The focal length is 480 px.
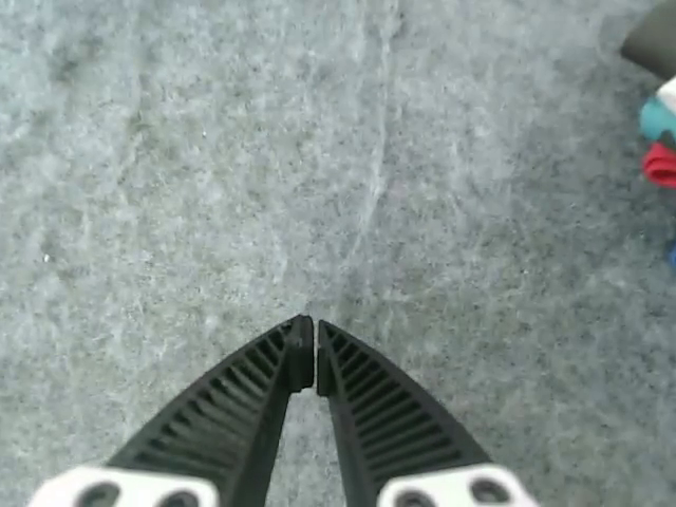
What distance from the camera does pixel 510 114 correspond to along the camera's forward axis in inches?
6.58

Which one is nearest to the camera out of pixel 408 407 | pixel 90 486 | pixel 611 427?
pixel 90 486

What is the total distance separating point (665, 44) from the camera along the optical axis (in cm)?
13.6

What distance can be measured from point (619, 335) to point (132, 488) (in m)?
0.149

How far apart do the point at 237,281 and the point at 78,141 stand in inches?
3.32

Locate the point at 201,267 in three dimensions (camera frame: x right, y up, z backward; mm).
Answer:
(-49, -7, -176)

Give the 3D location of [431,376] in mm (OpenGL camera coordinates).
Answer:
(33, -43, -163)

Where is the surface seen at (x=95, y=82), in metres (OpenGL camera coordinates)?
(-0.093, 0.065, -0.188)

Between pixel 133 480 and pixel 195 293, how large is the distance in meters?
0.105

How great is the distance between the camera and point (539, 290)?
0.528 feet

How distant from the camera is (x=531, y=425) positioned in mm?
157

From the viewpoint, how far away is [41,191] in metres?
0.186

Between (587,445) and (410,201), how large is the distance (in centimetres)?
9.8

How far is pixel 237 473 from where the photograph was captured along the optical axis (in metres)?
0.082

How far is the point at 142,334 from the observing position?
176mm

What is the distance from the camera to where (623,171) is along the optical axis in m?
0.160

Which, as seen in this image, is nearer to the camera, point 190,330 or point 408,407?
point 408,407

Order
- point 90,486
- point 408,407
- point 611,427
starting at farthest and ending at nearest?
1. point 611,427
2. point 408,407
3. point 90,486

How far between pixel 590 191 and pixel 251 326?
125 mm

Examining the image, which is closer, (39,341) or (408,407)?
(408,407)

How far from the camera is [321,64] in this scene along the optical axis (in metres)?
0.177

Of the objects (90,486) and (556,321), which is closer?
(90,486)

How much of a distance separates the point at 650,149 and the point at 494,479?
0.446 feet
